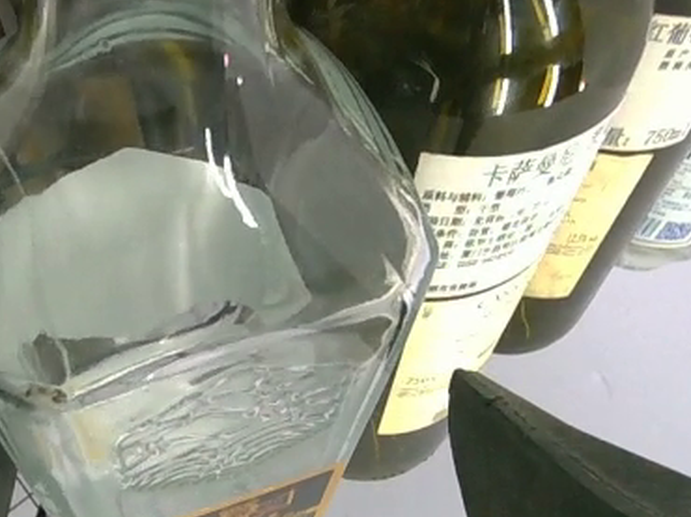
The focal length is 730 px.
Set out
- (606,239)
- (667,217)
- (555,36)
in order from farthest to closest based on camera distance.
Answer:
(667,217)
(606,239)
(555,36)

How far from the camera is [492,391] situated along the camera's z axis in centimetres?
12.7

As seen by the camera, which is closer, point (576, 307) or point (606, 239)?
point (606, 239)

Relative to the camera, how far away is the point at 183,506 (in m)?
0.131

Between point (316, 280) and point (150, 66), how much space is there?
3.6 cm

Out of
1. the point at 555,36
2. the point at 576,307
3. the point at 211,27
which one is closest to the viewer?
the point at 211,27

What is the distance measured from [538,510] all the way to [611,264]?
201 mm

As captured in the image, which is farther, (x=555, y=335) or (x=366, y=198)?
(x=555, y=335)

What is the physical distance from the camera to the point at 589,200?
9.52 inches

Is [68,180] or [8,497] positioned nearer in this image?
[68,180]

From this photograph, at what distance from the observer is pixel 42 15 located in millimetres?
88

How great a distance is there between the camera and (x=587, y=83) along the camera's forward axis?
138 millimetres

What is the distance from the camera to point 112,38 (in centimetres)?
8.7

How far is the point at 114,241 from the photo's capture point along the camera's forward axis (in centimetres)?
9.2

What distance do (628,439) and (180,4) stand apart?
0.443 meters

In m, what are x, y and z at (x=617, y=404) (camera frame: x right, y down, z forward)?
(0.168, 0.091, 0.474)

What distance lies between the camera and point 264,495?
140mm

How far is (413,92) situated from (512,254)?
0.051 metres

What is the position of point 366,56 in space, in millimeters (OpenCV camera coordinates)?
(4, -36, 134)

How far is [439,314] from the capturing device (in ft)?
0.593

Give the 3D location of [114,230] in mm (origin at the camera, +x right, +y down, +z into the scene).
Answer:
(-30, -4, 92)
